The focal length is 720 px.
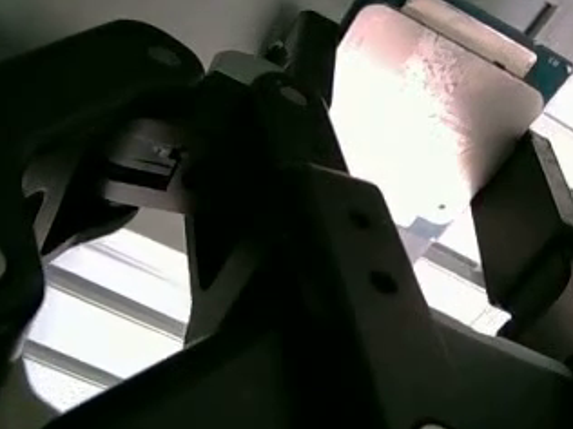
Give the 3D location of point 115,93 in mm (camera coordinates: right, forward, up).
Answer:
(-23, 100, 17)

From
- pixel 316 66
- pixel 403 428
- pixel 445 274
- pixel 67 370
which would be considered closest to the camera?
pixel 403 428

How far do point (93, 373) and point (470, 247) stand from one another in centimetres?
15.3

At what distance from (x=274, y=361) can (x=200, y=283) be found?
31mm

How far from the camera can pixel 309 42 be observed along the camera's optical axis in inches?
5.40

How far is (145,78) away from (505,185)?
7.9 centimetres

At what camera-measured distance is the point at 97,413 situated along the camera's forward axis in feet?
0.221

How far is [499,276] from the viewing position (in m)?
0.140

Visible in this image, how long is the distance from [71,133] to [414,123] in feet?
0.242

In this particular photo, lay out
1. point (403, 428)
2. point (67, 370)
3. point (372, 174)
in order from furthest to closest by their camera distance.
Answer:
point (67, 370), point (372, 174), point (403, 428)

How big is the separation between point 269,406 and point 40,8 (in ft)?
0.504

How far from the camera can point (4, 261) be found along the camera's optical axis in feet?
0.238

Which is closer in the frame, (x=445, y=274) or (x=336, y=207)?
(x=336, y=207)

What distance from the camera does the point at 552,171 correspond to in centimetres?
13.9

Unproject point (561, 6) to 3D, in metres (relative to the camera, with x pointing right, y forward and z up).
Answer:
(0.066, 0.165, 0.050)

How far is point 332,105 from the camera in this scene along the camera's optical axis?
0.467 feet

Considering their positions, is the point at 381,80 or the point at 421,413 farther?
the point at 381,80

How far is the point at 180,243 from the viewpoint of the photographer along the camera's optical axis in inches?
9.45

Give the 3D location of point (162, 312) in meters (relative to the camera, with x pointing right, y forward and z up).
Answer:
(-0.044, 0.268, -0.035)

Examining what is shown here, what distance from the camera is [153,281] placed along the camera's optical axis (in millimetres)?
259

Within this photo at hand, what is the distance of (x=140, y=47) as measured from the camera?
110 mm

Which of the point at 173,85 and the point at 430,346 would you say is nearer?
the point at 430,346
